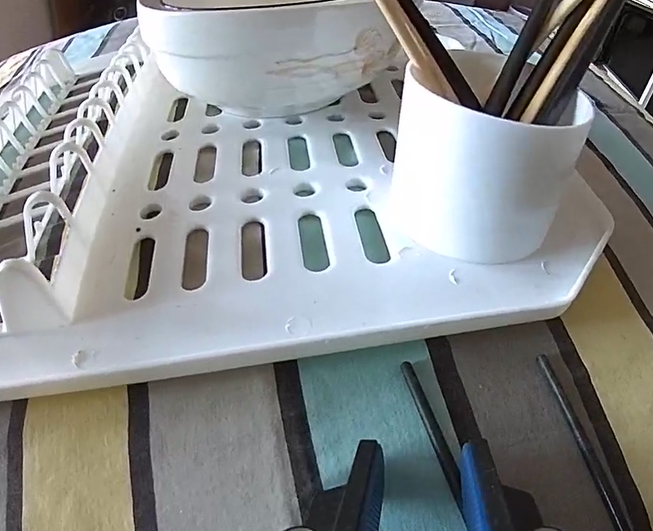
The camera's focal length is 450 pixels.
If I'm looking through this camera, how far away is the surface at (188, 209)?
Its depth is about 18.7cm.
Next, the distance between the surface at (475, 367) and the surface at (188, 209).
I'd say 13.2cm.
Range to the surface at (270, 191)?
Looks like 19.4cm.
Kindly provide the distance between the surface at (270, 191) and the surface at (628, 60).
Approximately 158.4cm.
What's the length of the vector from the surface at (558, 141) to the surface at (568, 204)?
6.7cm or so.
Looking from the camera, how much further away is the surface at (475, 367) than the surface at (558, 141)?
2.2cm farther.
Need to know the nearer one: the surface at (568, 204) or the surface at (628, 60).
The surface at (568, 204) is nearer the lens.
